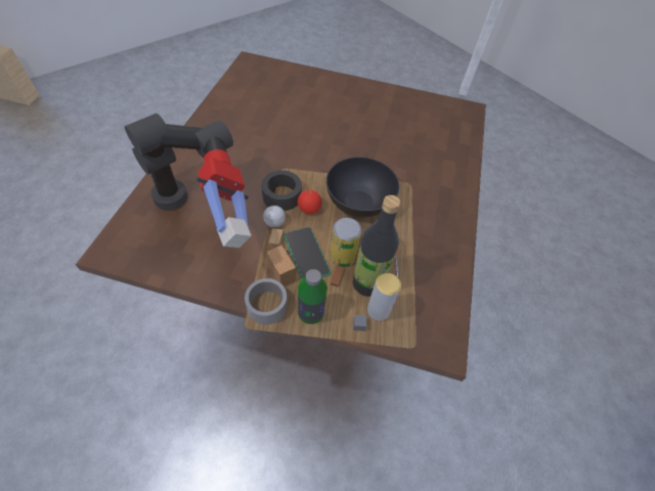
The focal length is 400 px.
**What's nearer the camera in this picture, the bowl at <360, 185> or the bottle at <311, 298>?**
the bottle

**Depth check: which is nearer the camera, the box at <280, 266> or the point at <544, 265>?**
the box at <280, 266>

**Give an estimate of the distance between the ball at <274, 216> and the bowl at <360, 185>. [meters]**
0.286 m

